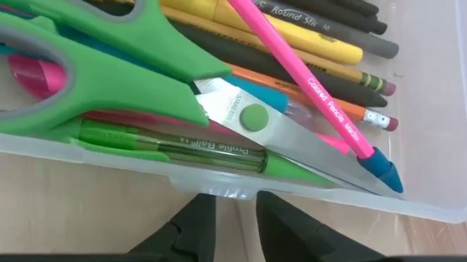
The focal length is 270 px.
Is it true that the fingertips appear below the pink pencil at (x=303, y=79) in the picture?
Yes.

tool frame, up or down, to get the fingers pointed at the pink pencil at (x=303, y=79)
Up.

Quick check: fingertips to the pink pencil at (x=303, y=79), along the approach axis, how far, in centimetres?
0.8 centimetres.

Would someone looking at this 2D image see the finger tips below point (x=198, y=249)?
No.

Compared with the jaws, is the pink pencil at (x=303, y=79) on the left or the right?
Right.

